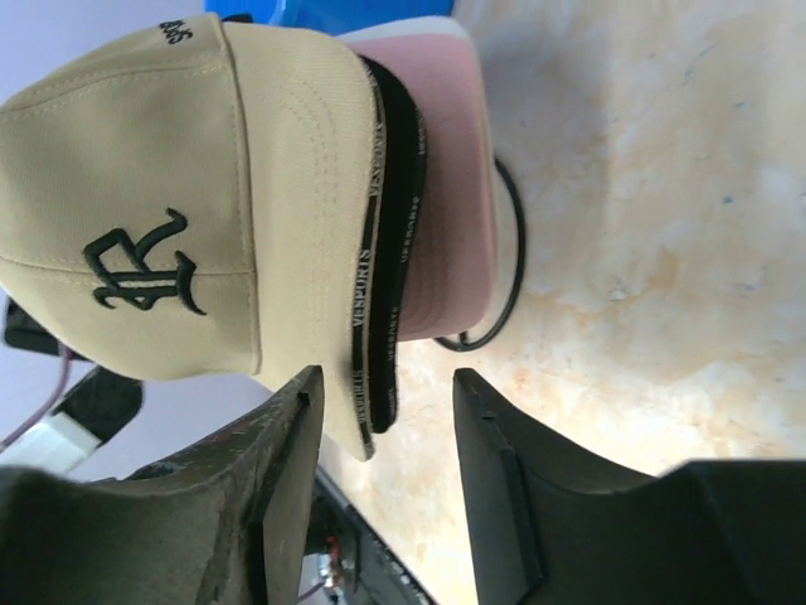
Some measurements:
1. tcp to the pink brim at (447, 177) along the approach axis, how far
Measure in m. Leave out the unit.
0.066
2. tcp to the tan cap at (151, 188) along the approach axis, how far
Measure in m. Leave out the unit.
0.077
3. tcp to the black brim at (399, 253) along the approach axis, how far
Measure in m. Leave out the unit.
0.030
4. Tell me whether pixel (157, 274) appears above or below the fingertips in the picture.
above
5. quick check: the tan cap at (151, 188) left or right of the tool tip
left
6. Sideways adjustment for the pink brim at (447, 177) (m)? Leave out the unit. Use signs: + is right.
0.020
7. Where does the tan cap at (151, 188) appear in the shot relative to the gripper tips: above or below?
above
